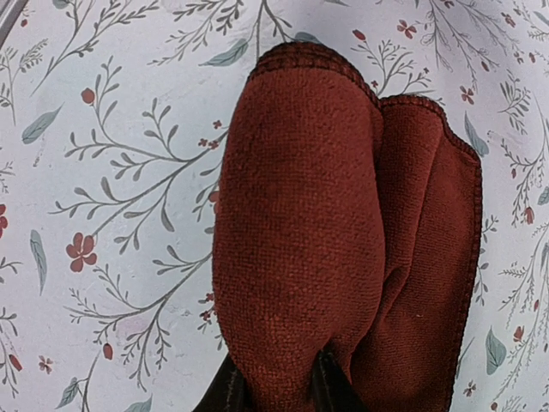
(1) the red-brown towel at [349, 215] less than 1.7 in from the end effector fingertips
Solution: no
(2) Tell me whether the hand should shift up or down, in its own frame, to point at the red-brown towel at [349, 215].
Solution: up
